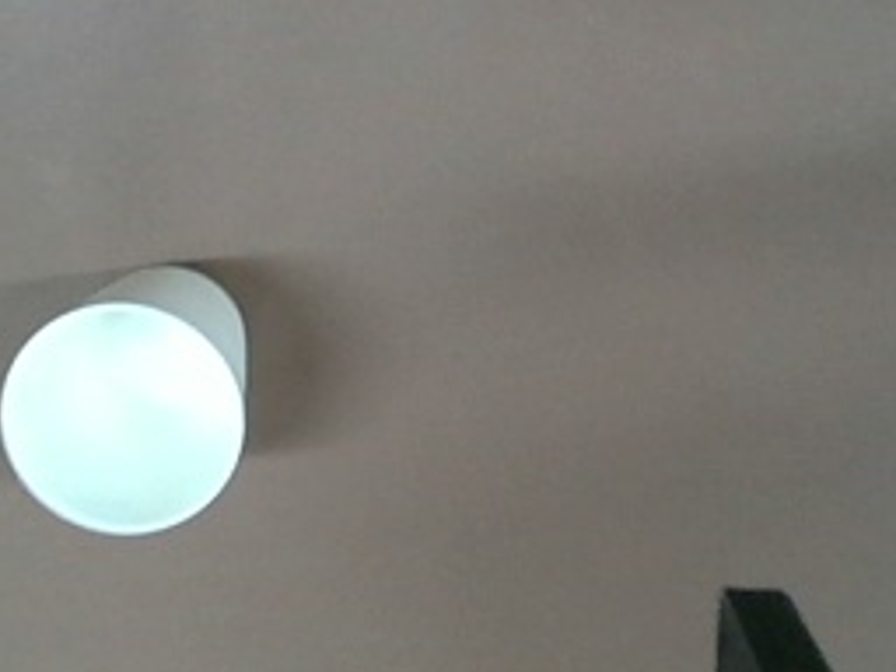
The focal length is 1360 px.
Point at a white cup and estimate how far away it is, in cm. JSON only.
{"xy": [124, 397], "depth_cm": 43.1}
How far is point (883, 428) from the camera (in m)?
0.512
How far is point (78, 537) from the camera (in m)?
0.527
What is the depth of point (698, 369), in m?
0.509
